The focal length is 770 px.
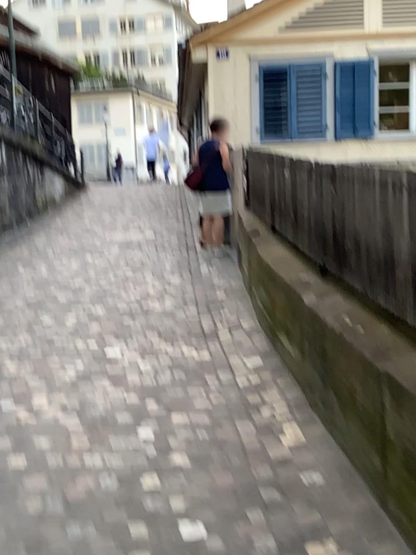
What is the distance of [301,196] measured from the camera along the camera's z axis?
179 inches

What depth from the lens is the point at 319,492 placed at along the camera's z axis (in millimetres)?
3150

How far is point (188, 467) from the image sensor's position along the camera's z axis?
3.40m

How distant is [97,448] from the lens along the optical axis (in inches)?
140

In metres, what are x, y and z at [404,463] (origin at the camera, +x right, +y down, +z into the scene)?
(0.65, 0.62, 2.66)

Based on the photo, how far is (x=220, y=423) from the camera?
12.7 feet

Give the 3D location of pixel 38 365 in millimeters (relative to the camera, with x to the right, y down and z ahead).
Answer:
(-1036, 533, 4741)

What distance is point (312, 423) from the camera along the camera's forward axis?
3.82m

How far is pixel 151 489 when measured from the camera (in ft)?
10.5

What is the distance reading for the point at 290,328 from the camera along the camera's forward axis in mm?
4446

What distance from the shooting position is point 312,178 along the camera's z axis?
13.9 ft
